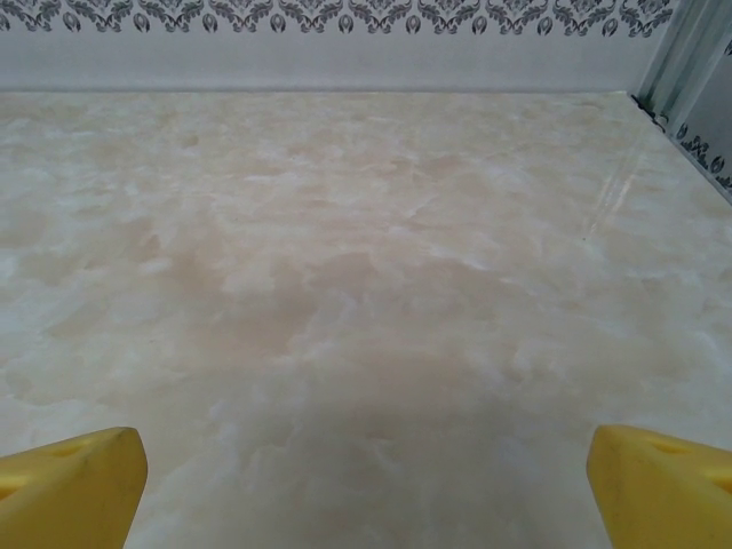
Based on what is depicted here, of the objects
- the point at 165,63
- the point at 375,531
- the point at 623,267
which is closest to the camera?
the point at 375,531

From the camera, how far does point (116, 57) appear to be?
40.1 centimetres

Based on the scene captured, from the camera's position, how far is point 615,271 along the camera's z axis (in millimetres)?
250

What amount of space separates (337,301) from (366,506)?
0.10 m

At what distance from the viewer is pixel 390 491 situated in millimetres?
168

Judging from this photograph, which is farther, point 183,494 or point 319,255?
point 319,255

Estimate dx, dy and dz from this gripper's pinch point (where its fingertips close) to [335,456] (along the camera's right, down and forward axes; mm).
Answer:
(-13, 34, 83)

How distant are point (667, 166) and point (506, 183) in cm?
12.8

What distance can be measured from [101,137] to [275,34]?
0.17m

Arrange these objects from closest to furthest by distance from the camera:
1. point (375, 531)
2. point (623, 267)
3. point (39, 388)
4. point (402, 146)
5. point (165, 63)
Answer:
point (375, 531), point (39, 388), point (623, 267), point (402, 146), point (165, 63)

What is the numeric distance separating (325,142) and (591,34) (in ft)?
0.91

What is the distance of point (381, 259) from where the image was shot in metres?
0.25

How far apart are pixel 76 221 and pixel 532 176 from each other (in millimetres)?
296

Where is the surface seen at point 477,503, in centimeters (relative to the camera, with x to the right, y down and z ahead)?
(4.1, 8.3, 16.5)

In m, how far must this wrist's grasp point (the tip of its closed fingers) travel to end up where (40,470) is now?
0.06

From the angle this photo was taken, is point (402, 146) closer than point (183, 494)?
No

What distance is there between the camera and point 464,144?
1.115ft

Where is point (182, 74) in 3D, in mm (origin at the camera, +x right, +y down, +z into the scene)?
(-168, -186, 407)

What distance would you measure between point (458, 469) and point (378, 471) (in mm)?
31

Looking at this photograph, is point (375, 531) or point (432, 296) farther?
point (432, 296)

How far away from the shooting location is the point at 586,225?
0.908 feet

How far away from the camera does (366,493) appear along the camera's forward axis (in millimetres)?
167

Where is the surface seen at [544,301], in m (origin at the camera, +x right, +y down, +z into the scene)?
(0.093, 0.011, 0.234)

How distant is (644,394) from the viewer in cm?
19.8

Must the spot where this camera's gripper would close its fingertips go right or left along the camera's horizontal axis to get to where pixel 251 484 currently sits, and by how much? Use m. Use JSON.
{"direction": "left", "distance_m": 0.044}

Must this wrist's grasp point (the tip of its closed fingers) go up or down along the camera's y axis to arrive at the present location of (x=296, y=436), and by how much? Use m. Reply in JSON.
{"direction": "down", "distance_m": 0.028}

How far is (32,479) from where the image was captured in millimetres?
69
